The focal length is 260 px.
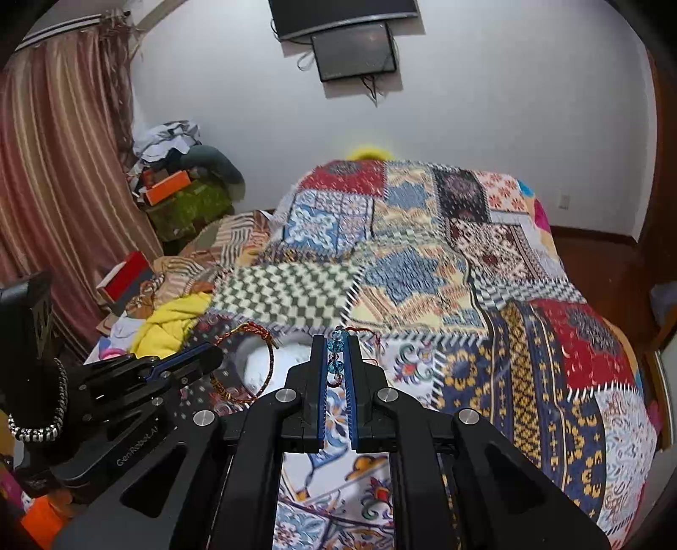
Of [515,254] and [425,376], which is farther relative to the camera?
[515,254]

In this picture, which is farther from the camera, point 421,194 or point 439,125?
point 439,125

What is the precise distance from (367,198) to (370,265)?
359 mm

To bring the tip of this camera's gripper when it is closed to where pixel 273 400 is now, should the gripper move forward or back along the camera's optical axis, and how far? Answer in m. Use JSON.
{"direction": "back", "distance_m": 0.054}

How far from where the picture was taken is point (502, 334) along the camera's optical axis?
0.820 ft

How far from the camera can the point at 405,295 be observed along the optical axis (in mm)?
329

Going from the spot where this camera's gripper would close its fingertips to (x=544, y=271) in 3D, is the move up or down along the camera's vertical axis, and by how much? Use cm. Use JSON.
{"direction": "up", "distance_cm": 5.3}

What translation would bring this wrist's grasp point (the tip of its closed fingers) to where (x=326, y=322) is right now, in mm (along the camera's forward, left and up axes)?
(192, 5, -16)

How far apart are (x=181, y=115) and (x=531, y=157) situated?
2.257 meters

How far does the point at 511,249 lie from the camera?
1.616 feet

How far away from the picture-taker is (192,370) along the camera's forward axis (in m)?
0.146

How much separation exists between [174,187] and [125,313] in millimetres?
878

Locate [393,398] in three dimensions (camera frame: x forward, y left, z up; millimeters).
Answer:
(76, -20, -38)

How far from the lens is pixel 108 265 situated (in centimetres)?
128.6

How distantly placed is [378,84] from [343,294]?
126.5 centimetres

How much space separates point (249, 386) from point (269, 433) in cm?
22.4

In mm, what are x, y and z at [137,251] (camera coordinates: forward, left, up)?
(998, 919, 134)

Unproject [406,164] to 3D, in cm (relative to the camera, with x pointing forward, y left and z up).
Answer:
(71.3, -23.1, 34.8)

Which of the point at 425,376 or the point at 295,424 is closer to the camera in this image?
the point at 295,424

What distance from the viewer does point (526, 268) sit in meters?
0.433

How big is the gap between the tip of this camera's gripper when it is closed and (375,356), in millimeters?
158

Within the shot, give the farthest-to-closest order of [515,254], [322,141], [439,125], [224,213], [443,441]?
[224,213], [322,141], [439,125], [515,254], [443,441]

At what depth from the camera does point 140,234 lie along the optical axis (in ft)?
4.649

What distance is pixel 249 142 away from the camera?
1433mm

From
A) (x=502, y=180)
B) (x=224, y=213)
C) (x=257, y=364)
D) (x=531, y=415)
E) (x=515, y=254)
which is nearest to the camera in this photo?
(x=531, y=415)

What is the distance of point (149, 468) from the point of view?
0.137ft

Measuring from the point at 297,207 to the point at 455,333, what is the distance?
1.650 feet
